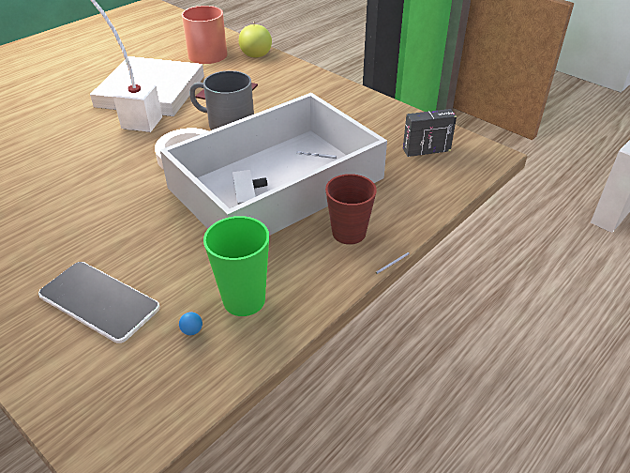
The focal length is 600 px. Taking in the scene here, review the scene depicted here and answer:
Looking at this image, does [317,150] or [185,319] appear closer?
[185,319]

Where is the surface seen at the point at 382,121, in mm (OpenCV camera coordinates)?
(129, -221, 1150)

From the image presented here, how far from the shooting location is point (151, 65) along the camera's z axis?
1262 millimetres

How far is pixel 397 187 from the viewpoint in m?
0.995

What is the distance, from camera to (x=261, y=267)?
736 mm

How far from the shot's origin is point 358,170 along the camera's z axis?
95.8 cm

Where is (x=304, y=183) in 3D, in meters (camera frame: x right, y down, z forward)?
(-0.016, -0.079, 0.892)

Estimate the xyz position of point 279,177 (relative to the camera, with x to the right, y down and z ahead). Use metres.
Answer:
(-0.059, -0.099, 1.010)

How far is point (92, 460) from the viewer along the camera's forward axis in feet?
2.104

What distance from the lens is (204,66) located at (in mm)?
1323

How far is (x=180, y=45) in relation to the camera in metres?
1.401

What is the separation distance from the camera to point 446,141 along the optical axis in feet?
3.463

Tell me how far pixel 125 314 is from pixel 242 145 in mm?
381

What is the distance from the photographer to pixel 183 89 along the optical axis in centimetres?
118.8

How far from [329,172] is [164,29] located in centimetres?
78.8

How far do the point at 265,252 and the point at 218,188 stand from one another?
0.294 meters

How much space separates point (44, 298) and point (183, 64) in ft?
2.116

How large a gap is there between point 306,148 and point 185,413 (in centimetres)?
54.7

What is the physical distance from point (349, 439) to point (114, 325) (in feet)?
2.748
